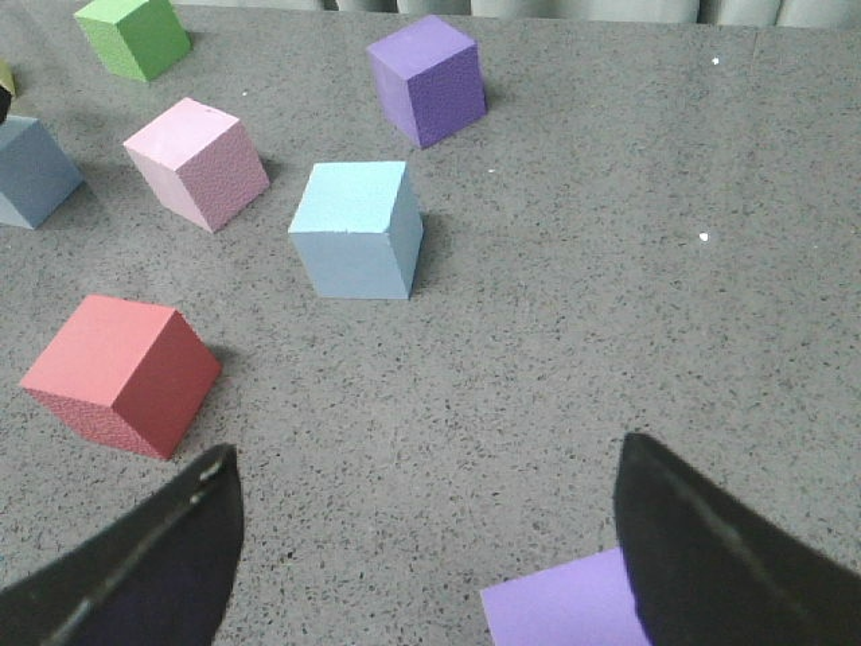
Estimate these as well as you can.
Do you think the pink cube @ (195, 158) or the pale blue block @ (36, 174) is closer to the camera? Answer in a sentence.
I'd say the pink cube.
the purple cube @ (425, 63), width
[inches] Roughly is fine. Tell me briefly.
3 in wide.
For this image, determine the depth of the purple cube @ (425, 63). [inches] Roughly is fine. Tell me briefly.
18 in, roughly.
